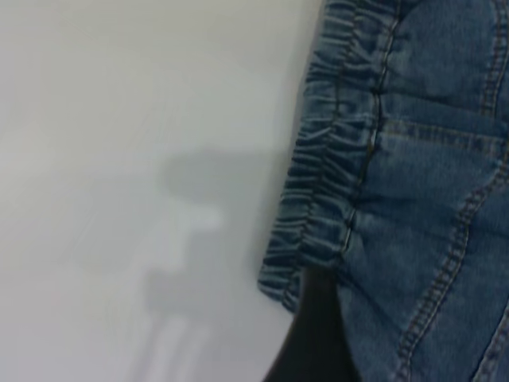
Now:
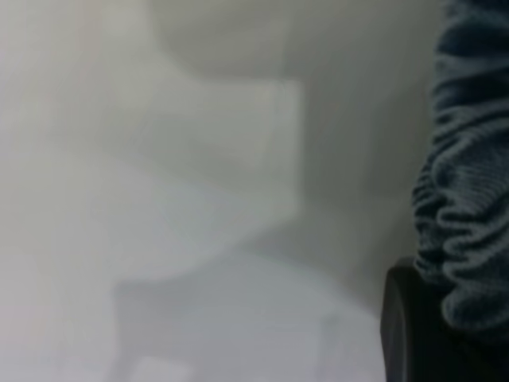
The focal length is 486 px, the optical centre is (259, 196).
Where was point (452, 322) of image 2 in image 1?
on the gripper
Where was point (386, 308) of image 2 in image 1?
on the gripper
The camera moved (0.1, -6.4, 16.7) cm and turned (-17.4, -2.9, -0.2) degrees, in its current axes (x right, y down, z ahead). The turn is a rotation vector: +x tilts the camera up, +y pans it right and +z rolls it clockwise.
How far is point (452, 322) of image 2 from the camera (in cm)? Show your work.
Same point in image 1: it moves with the camera, so can't triangulate
Depth ≈ 10.3 cm
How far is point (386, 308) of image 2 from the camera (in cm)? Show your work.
Same point in image 1: it moves with the camera, so can't triangulate
Depth ≈ 12.7 cm
